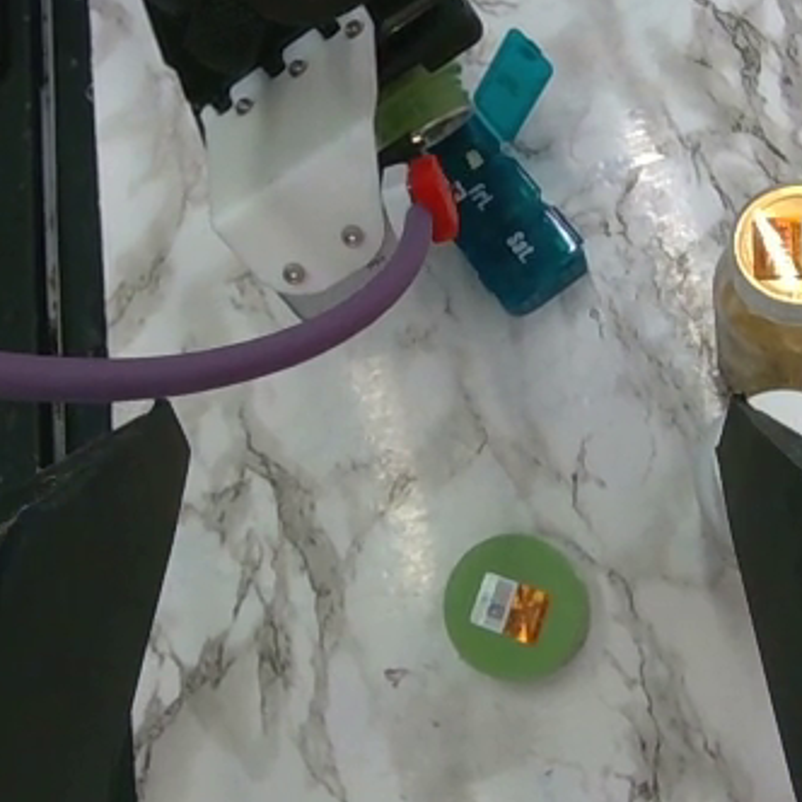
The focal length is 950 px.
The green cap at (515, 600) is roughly 50 mm across.
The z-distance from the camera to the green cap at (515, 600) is 328 mm.
